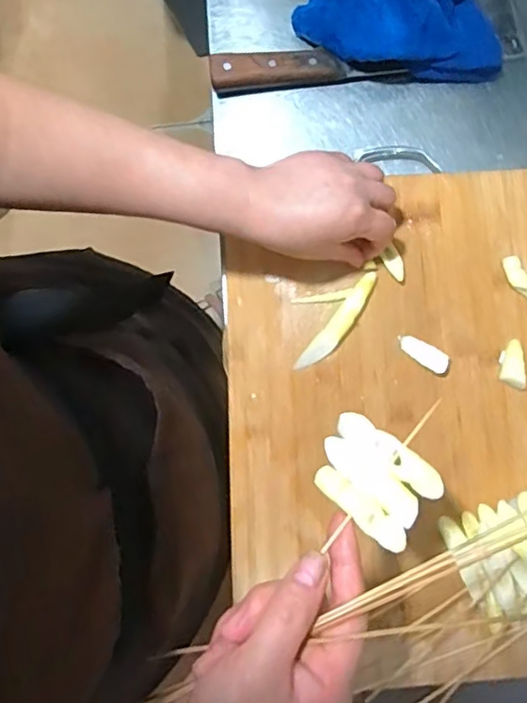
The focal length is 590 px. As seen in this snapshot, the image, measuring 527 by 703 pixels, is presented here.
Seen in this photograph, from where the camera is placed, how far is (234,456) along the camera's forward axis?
19.40 inches

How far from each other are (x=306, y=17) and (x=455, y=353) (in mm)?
330

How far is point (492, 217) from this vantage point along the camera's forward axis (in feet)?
1.536

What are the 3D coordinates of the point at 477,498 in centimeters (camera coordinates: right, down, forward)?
(16.8, 11.2, 46.6)

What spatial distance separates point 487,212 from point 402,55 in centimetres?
15.7

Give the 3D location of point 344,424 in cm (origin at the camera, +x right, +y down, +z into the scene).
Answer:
(4.7, 3.9, 33.9)

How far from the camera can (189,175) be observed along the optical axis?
0.377m

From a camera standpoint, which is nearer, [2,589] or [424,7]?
[2,589]

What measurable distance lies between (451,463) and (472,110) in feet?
1.034

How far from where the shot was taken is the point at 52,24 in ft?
4.581

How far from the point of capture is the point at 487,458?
470 millimetres

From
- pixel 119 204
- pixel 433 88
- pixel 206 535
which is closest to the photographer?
pixel 119 204

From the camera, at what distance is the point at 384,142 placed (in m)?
0.516

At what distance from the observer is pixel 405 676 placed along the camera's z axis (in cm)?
47.4

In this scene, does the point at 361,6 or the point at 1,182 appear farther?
the point at 361,6

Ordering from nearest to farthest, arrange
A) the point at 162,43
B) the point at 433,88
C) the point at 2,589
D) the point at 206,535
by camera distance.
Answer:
the point at 2,589, the point at 206,535, the point at 433,88, the point at 162,43

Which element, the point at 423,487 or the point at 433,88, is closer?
the point at 423,487

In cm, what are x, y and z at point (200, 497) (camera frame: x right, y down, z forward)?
(-4.0, 9.8, 44.8)

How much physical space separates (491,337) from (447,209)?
114 millimetres

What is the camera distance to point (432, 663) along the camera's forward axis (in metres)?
0.472

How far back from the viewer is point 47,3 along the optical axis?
1.372 metres

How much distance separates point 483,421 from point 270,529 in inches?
7.27

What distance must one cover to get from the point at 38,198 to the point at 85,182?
0.102 feet
